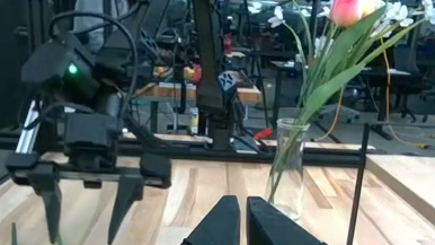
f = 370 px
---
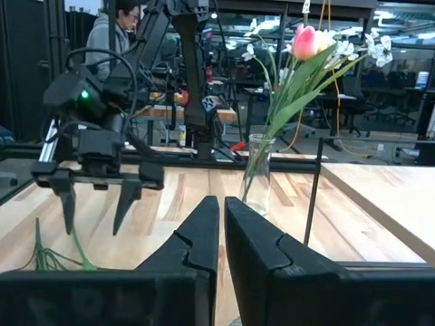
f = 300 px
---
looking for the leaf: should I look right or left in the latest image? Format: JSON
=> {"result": "right"}
